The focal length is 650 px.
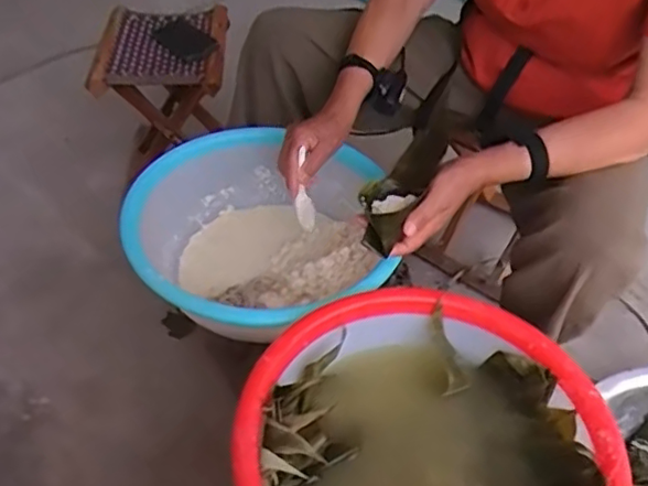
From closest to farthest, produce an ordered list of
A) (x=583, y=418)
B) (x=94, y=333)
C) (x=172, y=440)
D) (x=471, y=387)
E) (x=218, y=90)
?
(x=583, y=418) < (x=471, y=387) < (x=172, y=440) < (x=218, y=90) < (x=94, y=333)

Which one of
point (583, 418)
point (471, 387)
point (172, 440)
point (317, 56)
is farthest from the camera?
point (172, 440)

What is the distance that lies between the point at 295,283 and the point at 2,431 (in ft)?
1.890

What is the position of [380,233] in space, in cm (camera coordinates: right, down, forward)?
(6.4, -1.1, 72.8)

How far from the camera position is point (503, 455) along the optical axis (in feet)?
2.238

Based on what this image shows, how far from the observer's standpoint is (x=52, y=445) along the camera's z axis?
1042mm

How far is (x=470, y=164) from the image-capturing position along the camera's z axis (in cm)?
73.1

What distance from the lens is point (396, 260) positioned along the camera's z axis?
80.7cm

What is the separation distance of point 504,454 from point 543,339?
13.0 centimetres

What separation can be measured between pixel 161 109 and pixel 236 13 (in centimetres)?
83.3

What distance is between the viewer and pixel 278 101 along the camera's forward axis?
40.38 inches

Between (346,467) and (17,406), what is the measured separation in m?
0.661

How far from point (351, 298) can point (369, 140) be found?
2.025 feet

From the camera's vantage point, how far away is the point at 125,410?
1088mm

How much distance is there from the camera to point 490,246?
1322 mm

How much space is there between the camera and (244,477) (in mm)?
575

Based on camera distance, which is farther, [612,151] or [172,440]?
[172,440]

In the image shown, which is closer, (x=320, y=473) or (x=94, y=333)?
(x=320, y=473)

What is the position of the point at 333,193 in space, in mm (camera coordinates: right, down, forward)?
(13, -71, 932)

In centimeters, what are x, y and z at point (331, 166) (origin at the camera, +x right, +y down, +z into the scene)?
(1.0, -10.5, 89.4)

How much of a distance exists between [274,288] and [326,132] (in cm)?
22.4

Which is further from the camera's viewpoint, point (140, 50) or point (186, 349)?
point (140, 50)

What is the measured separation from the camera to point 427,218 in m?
0.733
